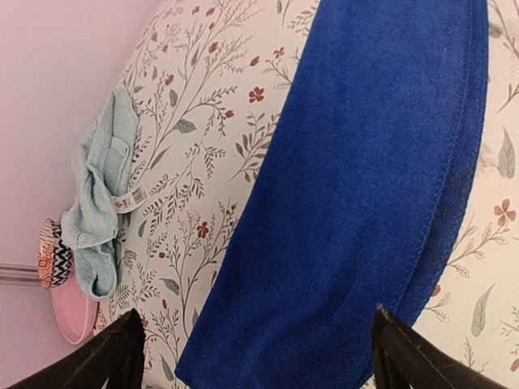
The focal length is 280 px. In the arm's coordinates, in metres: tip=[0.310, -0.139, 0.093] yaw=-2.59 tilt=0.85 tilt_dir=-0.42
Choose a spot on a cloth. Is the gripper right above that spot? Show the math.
Cloth: pixel (370, 162)
Going straight down, the gripper lands at: (330, 297)
Gap right in the image ~ 0.031 m
Gap up in the image ~ 0.083 m
Image right, in the arm's axes = (cos(yaw), sin(yaw)) = (cos(-2.59), sin(-2.59)) = (-0.852, -0.524)
Image up, in the arm's axes = (-sin(yaw), cos(yaw)) = (0.524, -0.852)
Move = gap right * image right + gap up * image up = 0.031 * (-0.852, -0.524) + 0.083 * (0.524, -0.852) = (0.017, -0.087) m
New position = tip + move = (0.310, -0.139) + (0.017, -0.087) = (0.327, -0.226) m
Length of the move = sqrt(0.017**2 + (-0.087)**2) = 0.089 m
Lined up (within 0.02 m)? 0.089 >= 0.02, so no
